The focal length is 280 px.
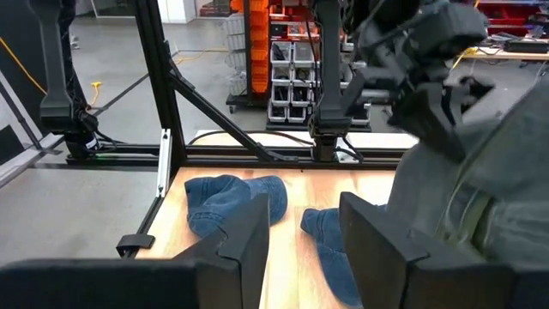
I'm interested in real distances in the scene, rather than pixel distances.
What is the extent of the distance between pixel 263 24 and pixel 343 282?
2.352 meters

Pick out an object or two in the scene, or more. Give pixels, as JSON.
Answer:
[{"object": "held hat", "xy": [503, 185]}]

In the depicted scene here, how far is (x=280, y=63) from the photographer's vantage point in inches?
84.04

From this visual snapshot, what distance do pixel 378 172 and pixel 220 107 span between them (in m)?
2.368

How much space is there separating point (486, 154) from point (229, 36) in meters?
2.582

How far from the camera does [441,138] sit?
0.866ft

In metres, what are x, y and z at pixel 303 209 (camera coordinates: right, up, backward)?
(0.057, -0.110, -0.574)

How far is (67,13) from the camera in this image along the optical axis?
567 mm

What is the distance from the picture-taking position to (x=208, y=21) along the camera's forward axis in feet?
18.871

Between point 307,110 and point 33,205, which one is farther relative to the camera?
point 307,110

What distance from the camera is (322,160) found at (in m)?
0.682

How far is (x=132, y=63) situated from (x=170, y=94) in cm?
402.8

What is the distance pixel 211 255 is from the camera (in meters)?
0.061

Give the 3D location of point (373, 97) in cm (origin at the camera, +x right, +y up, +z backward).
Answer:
(9.5, 5.7, -26.9)

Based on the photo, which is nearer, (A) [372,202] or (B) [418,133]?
(B) [418,133]

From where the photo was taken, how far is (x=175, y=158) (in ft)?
2.181

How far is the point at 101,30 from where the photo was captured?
527.2 centimetres

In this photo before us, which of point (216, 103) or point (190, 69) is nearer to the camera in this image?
point (216, 103)
